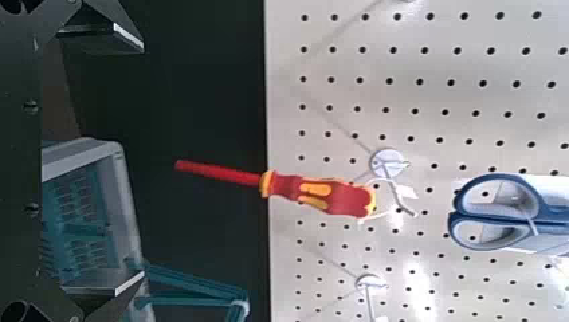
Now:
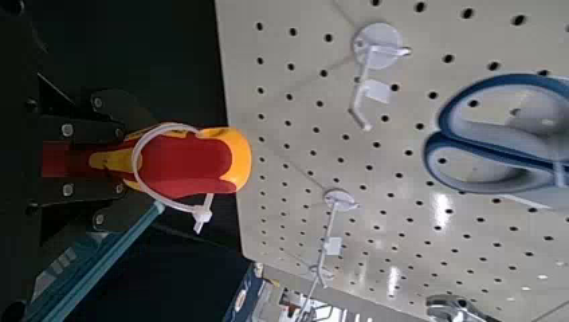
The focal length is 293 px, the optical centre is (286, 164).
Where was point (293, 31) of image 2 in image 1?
[326, 158]
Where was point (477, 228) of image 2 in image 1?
[486, 288]
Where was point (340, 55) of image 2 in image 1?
[362, 171]
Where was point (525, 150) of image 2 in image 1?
[510, 215]
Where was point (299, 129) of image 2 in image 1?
[333, 228]
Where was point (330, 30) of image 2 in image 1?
[354, 155]
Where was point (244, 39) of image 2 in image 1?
[289, 167]
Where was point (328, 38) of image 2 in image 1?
[352, 161]
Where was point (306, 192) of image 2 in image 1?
[339, 283]
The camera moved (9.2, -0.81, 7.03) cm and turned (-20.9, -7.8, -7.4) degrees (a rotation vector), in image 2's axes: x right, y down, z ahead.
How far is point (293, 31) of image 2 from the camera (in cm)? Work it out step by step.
In image 1: (326, 158)
Lens distortion: small
Corrected for the turn = (326, 158) rotated by (20.9, 7.8, 7.4) degrees = (381, 52)
Disparity in x = 381 - 293 = 88 px
Pixels from centre = 381 - 286 = 95 px
Depth = (focal length * move right - pixels from centre * move ahead) / disparity = (293 * 9.2 - 95 * 7.03) / 88 = (2695.6 - 667.85) / 88 = 2027.75 / 88 = 23.0 cm
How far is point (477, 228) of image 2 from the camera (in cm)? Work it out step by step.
In image 1: (486, 288)
Lens distortion: small
Corrected for the turn = (486, 288) rotated by (20.9, 7.8, 7.4) degrees = (515, 207)
Disparity in x = 515 - 477 = 38 px
Pixels from centre = 515 - 286 = 229 px
Depth = (focal length * move right - pixels from centre * move ahead) / disparity = (293 * 9.2 - 229 * 7.03) / 38 = (2695.6 - 1609.87) / 38 = 1085.73 / 38 = 28.6 cm
